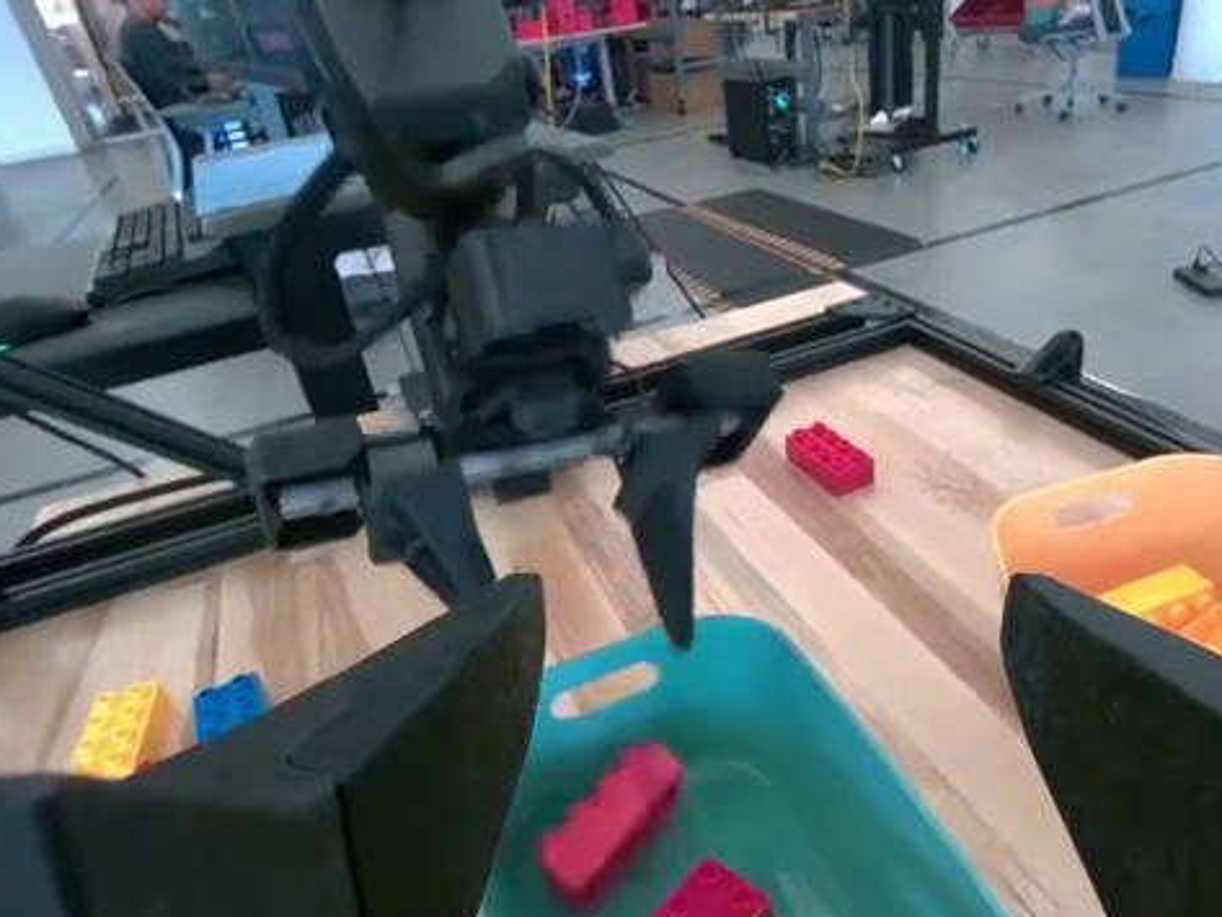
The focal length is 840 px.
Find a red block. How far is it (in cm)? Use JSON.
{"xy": [587, 851], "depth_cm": 32.1}
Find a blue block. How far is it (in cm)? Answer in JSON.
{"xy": [231, 701], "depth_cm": 42.6}
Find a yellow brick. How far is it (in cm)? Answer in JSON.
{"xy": [122, 740], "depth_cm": 40.9}
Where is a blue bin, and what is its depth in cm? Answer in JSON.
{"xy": [1143, 63], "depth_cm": 524.8}
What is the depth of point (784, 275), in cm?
330.1
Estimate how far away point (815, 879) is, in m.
0.33
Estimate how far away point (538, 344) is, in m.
0.28
